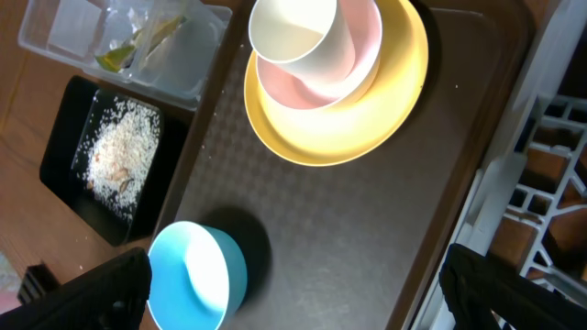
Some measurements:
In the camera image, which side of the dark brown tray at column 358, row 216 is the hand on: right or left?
left

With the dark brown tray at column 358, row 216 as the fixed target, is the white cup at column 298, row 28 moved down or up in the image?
down

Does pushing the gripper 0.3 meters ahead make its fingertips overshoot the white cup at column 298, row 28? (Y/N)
Y

